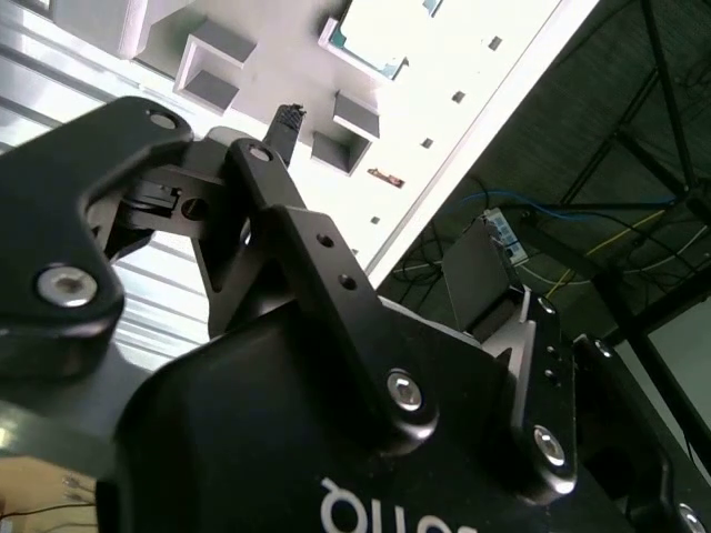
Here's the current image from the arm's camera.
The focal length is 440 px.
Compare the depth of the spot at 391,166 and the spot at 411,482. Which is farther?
The spot at 391,166.
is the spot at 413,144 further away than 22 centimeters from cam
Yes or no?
Yes.
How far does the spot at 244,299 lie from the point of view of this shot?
9.8 centimeters.
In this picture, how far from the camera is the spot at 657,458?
9.7 centimeters.
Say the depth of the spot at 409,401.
6.9 centimeters.
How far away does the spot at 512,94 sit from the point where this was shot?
30.5 centimeters.
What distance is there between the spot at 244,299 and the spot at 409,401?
4.6 centimeters.
